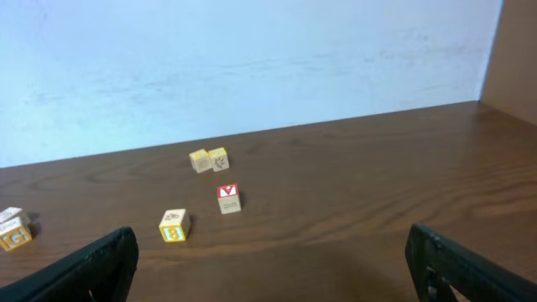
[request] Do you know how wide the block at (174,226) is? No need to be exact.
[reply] Approx. 4 centimeters.
